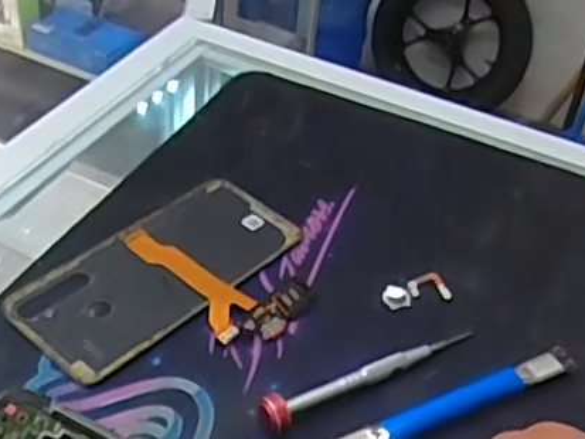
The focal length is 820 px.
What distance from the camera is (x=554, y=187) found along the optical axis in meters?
0.524

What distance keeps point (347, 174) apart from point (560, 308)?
0.494ft

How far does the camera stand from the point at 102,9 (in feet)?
5.662

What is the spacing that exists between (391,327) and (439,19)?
219.6 cm

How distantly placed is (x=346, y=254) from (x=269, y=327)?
7.1cm

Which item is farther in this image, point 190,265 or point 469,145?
point 469,145

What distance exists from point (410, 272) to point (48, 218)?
0.364 m

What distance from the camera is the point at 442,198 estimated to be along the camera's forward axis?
50.5 centimetres

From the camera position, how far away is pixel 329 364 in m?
0.393

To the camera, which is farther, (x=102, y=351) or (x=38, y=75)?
(x=38, y=75)

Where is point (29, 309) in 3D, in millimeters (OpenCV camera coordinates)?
(-130, 44, 408)

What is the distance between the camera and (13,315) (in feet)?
1.327

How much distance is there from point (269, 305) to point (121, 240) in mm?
94

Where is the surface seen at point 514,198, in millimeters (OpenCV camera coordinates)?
(140, -13, 510)

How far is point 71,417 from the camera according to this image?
7.48 inches

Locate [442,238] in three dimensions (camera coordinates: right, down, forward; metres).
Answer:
(0.088, 0.011, 0.476)

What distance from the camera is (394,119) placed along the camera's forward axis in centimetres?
57.2

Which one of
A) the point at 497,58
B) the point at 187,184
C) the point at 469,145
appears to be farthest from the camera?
the point at 497,58

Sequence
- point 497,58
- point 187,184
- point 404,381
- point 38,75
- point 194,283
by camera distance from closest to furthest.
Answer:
point 404,381 < point 194,283 < point 187,184 < point 38,75 < point 497,58

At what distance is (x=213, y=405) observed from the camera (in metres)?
0.374

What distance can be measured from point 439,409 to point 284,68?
318mm

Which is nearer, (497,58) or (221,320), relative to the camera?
(221,320)

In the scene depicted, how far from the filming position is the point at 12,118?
1.761 metres
